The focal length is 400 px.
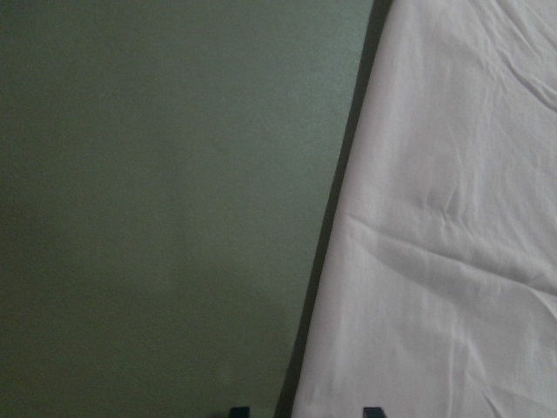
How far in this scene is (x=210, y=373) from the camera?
0.151 meters

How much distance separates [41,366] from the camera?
0.427 ft

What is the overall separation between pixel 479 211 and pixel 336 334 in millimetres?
104

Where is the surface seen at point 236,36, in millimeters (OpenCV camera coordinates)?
(-18, -73, 169)

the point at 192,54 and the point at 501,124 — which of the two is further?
the point at 501,124

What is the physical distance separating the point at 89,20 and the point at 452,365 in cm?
21.3

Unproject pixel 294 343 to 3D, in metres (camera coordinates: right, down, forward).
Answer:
(0.006, 0.054, 0.166)

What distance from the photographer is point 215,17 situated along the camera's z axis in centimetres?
16.6

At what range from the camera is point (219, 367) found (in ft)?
0.501

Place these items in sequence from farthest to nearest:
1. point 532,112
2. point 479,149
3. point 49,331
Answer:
point 532,112, point 479,149, point 49,331

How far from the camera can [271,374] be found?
0.160 metres

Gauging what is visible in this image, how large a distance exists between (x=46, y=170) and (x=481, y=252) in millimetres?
200

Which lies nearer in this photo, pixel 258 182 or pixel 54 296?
pixel 54 296

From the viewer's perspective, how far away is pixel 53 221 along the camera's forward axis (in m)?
0.136

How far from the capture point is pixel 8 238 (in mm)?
130

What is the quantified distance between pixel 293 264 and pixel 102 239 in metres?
0.074

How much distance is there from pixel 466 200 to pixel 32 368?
0.200 meters

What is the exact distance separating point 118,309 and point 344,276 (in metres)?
0.092

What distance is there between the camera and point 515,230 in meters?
0.222

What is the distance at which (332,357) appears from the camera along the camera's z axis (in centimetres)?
17.0

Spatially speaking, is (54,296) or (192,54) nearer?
(54,296)

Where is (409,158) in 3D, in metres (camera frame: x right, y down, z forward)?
(0.063, -0.026, 0.197)

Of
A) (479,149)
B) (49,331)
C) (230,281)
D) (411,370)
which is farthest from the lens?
(479,149)
